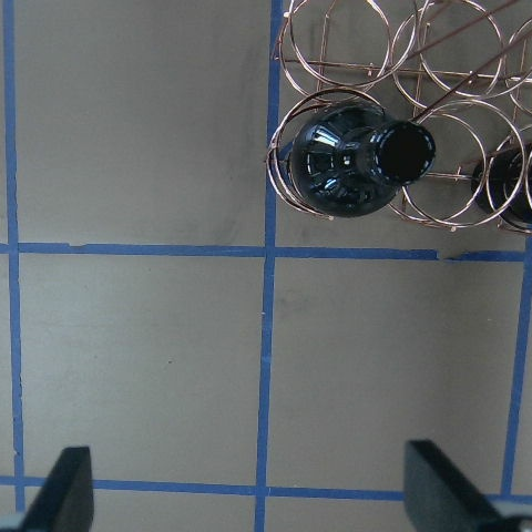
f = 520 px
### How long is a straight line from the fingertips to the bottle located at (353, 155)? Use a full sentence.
The gap between the jaw tips and the bottle located at (353, 155) is about 173 mm.

